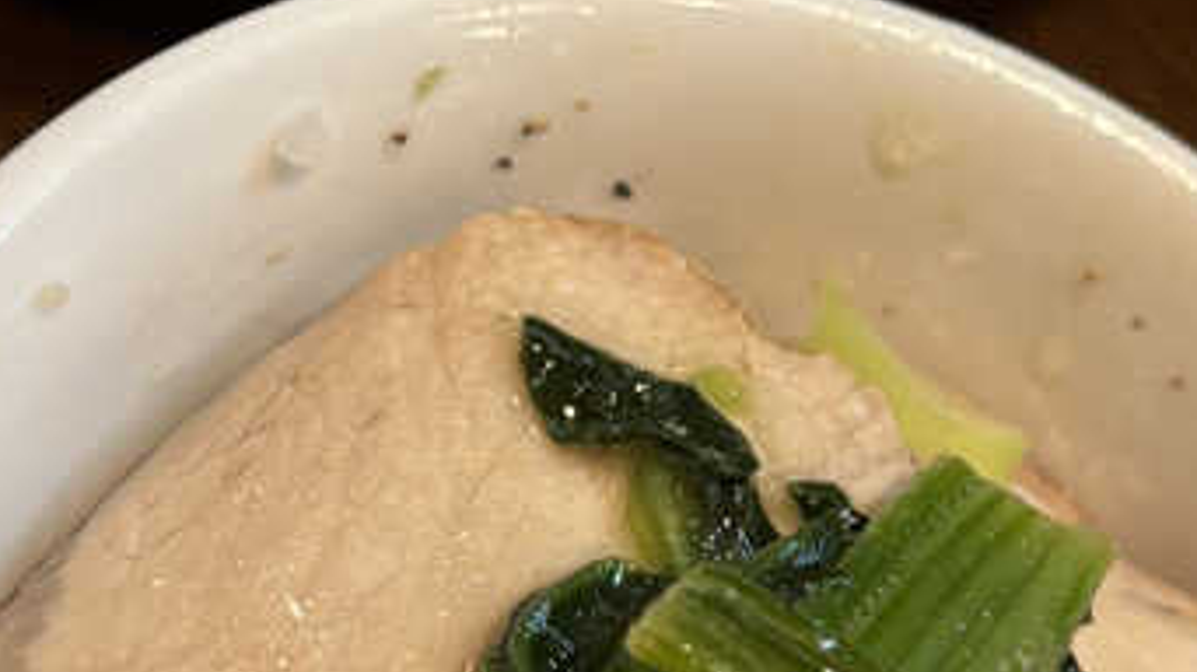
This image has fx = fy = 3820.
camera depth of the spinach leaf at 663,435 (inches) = 9
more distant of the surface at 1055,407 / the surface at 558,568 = surface at 1055,407
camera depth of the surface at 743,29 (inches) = 10
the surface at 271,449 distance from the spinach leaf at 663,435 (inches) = 1
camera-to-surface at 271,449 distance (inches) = 9
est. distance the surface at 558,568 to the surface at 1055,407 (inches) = 2
